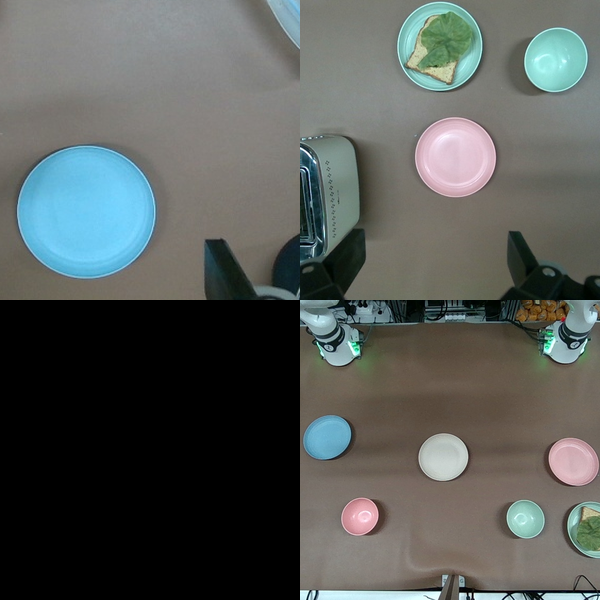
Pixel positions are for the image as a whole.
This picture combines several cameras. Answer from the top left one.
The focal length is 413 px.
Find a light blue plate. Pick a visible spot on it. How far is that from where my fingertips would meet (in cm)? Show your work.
Where the fingertips would meet: pixel (85, 246), depth ≈ 16.4 cm
Light blue plate: pixel (85, 211), depth ≈ 61.0 cm
Ahead = object depth − fingertip depth = 61.0 − 16.4 = 44.6 cm
Right of the fingertips ≈ -2.8 cm
Down from the fingertips ≈ 11.1 cm
Distance = √(ahead² + right² + down²) = √(44.6² + (-2.8)² + 11.1²) = 46.0 cm
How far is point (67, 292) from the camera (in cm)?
62.8
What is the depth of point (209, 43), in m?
0.589
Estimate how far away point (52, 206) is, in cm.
60.7
